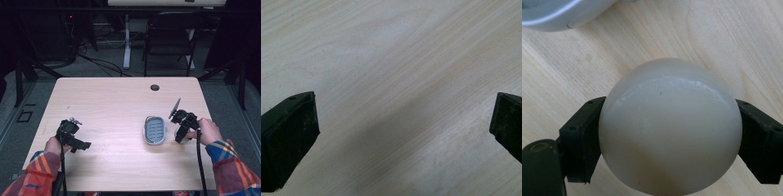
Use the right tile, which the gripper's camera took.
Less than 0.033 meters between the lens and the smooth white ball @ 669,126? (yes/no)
no
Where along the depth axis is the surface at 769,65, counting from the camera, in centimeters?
14.7
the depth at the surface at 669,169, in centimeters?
7.8
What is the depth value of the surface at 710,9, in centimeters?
13.3
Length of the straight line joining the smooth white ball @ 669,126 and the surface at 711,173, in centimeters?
3.0
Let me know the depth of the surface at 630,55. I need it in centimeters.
14.1
